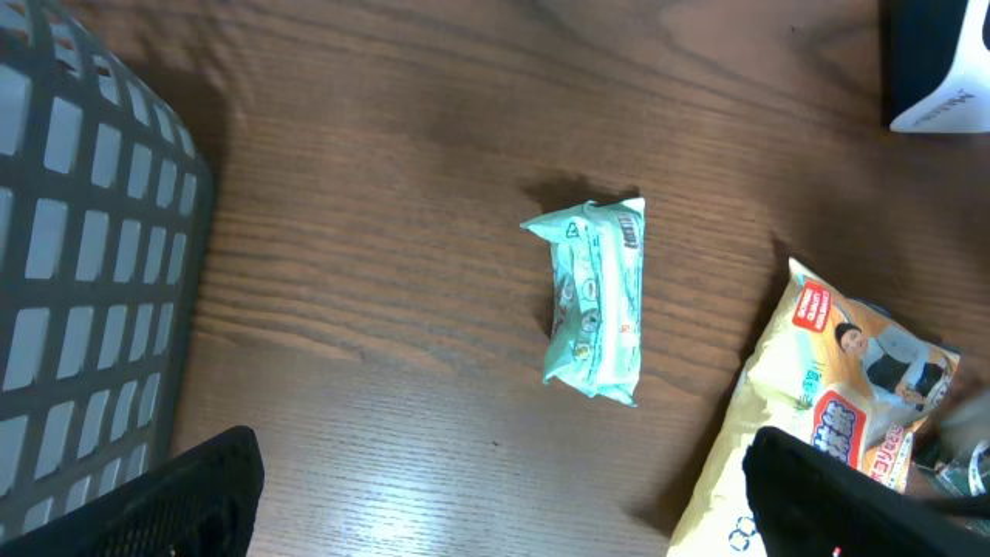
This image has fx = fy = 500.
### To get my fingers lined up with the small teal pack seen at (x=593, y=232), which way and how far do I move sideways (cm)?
right: 5.3 centimetres

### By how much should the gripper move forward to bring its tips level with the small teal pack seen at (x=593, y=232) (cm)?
19.3 centimetres

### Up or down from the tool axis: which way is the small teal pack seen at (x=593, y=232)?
down

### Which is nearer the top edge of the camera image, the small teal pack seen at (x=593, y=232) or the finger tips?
the small teal pack seen at (x=593, y=232)

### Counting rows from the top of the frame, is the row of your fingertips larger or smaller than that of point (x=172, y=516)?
smaller

